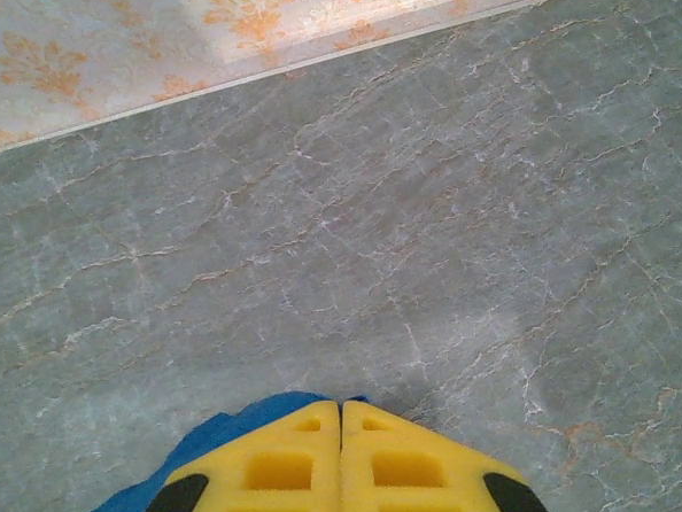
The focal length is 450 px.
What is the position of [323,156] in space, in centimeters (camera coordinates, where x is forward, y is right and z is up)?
(28.4, -1.1, 6.3)

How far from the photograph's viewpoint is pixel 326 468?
0.217 feet

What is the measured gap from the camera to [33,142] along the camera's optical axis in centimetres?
32.4

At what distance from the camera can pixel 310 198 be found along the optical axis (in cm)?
27.6

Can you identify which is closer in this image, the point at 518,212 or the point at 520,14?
the point at 518,212

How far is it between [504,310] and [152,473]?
0.207 m

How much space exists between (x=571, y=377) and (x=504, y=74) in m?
0.188

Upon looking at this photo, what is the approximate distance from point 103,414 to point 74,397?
0.073 ft

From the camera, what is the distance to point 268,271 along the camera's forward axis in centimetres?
26.5

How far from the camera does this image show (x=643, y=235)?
0.240 m

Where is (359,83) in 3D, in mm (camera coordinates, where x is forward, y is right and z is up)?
(298, 13, 115)

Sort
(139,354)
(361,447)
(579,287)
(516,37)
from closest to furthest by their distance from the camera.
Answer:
(361,447)
(579,287)
(139,354)
(516,37)

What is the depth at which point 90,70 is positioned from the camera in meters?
0.303

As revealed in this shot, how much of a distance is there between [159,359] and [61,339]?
2.63 inches

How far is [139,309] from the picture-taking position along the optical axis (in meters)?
0.269

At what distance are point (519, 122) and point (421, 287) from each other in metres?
0.121

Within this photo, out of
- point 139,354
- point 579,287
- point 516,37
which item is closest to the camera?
point 579,287

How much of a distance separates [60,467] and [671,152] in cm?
38.6

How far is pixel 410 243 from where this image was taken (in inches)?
10.15

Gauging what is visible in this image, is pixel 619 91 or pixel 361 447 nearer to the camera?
pixel 361 447

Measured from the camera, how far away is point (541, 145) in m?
0.266

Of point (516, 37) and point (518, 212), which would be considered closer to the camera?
point (518, 212)

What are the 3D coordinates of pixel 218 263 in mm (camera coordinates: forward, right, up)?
(271, -74, -4)
